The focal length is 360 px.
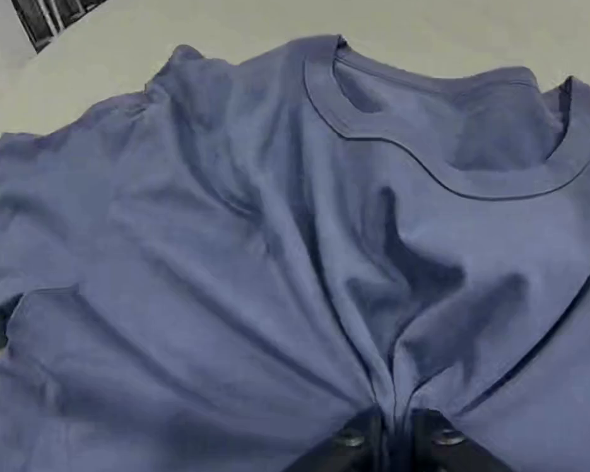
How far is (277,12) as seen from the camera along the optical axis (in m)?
0.303

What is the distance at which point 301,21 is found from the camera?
0.284 m

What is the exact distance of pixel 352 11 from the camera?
28.0 centimetres

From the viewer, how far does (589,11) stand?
0.880 feet

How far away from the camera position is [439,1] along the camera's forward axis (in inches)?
11.02

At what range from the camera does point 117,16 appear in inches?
17.22

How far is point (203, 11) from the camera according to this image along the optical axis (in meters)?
0.344

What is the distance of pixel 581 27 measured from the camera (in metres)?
0.241

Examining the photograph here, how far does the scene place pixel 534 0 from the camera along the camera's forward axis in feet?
0.921
